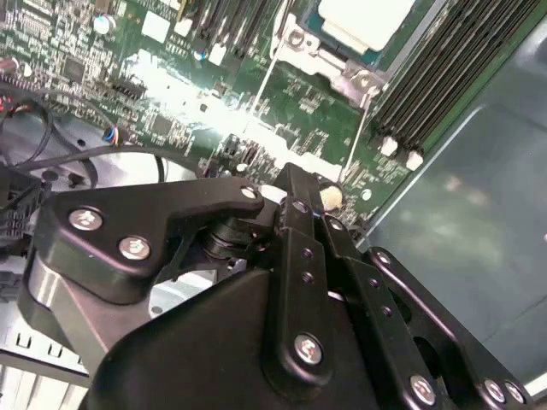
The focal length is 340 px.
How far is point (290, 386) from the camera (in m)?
0.060
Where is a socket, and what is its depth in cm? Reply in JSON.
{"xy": [338, 73], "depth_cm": 19.7}
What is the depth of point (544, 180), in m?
0.223
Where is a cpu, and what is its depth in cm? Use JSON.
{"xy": [365, 19], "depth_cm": 18.0}
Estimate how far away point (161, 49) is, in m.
0.197
